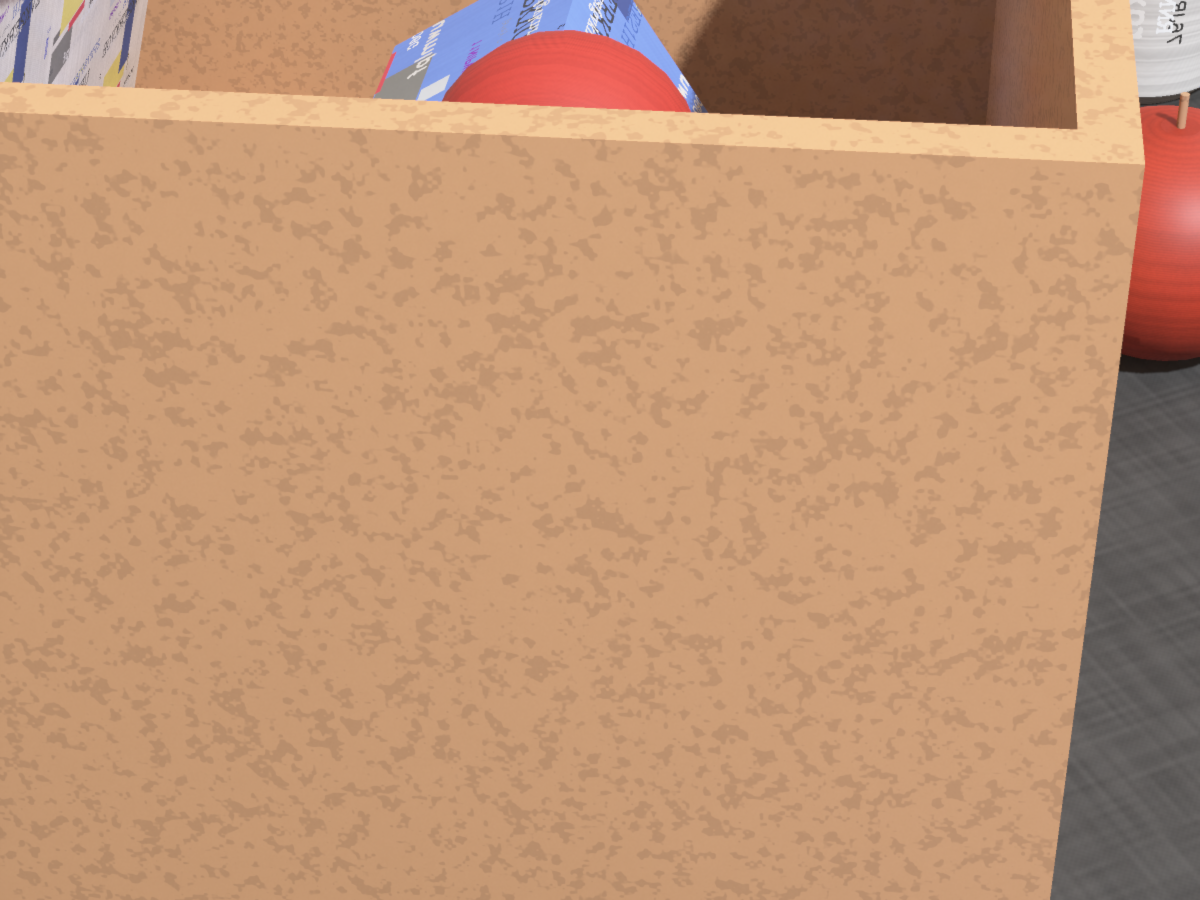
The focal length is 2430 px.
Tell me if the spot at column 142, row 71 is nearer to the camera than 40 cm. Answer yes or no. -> No
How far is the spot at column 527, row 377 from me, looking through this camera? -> 40.5 cm
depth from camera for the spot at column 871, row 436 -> 40.3 cm
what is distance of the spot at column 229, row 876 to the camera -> 48.9 cm
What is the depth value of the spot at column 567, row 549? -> 42.6 cm
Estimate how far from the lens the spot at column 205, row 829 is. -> 48.2 cm
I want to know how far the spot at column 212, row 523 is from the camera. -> 43.4 cm
